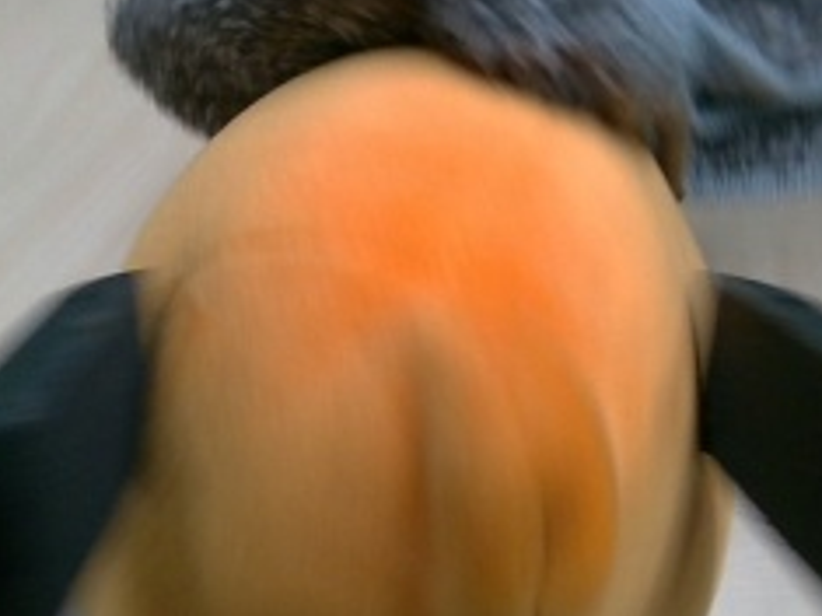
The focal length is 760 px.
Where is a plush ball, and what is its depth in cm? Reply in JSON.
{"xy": [424, 512], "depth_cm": 7.0}
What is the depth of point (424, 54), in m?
0.115
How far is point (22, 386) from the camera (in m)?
0.061
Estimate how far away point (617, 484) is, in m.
0.073
